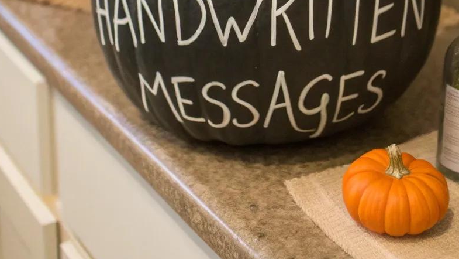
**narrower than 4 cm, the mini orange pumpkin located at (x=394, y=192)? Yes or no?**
No.

